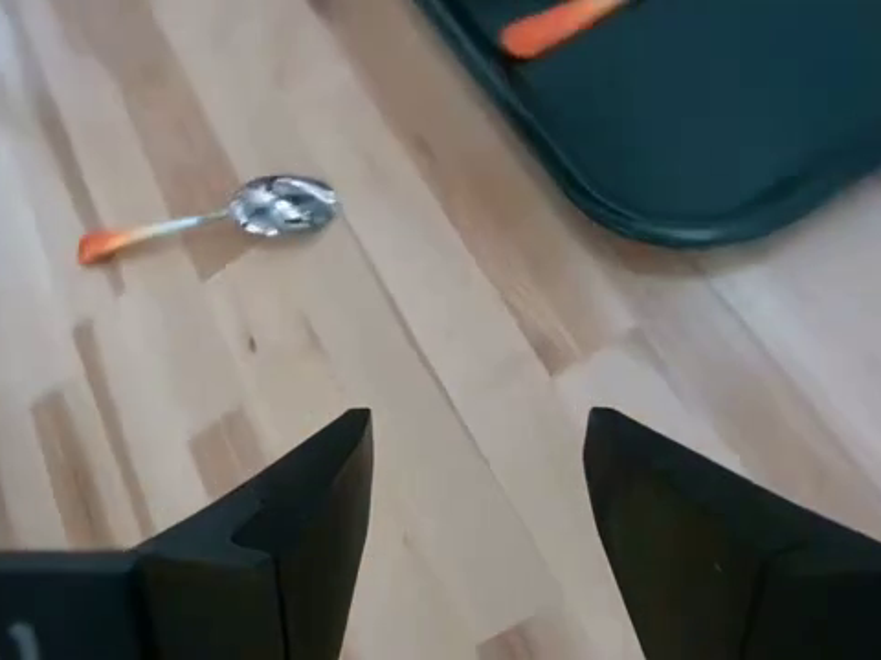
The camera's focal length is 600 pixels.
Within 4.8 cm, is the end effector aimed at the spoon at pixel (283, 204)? nope
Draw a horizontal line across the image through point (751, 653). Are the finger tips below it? nope
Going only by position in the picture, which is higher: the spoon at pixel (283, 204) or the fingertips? the spoon at pixel (283, 204)
